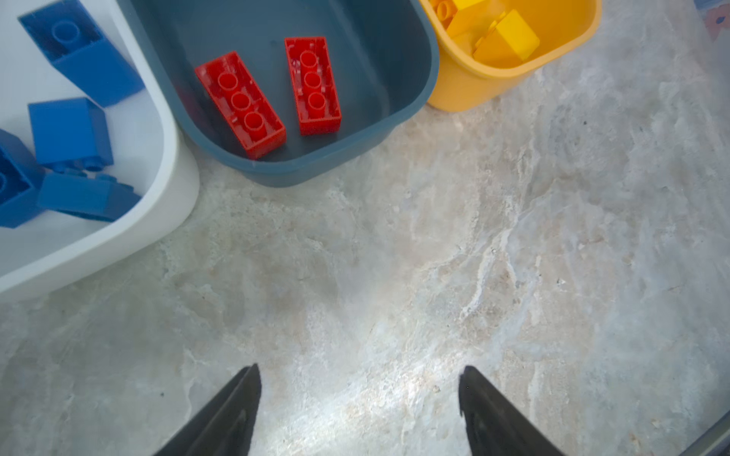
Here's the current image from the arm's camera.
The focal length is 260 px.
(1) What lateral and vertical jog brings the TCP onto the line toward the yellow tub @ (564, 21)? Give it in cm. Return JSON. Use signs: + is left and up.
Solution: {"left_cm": -18.8, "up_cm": 14.4}
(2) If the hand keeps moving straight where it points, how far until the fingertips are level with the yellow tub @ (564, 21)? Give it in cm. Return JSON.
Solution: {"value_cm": 22.2}
